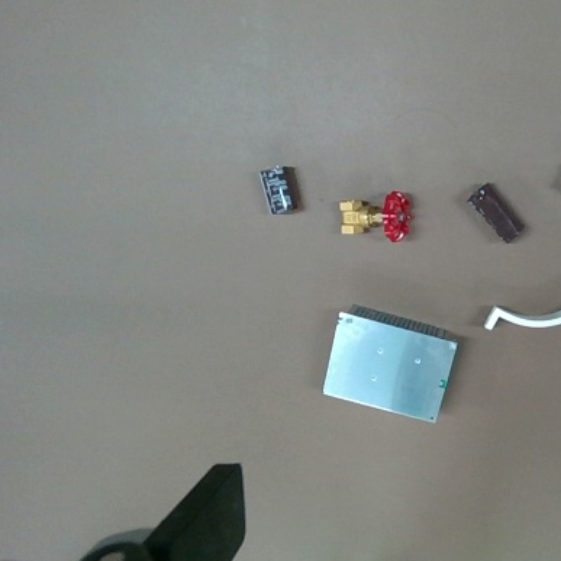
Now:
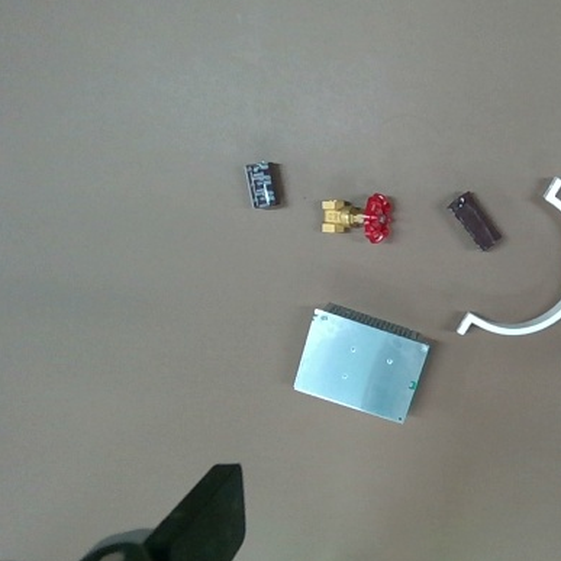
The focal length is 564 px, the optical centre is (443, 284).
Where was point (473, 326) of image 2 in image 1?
[500, 321]
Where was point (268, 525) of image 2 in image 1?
[307, 529]
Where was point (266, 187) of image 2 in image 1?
[282, 192]
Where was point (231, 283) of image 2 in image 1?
[254, 290]
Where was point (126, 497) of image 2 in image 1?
[167, 507]
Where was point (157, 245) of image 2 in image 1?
[178, 257]
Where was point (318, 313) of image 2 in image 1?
[342, 316]
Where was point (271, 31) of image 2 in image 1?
[277, 32]
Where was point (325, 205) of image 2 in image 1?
[343, 206]
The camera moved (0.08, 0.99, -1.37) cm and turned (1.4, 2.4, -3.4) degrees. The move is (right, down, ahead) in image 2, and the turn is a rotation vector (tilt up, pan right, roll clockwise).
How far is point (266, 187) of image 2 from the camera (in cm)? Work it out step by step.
Match in image 1: (282, 192)
Lens distortion: small
Corrected for the turn = (282, 192) rotated by (-1.4, -2.4, 3.4) degrees = (262, 195)
Disparity in y = 195 - 187 = 8 px, too small to triangulate
Estimated depth ≈ 59.7 cm
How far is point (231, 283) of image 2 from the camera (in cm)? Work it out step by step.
Match in image 1: (254, 290)
Lens distortion: small
Corrected for the turn = (254, 290) rotated by (-1.4, -2.4, 3.4) degrees = (227, 292)
Disparity in y = 292 - 283 = 9 px, too small to triangulate
Estimated depth ≈ 64.1 cm
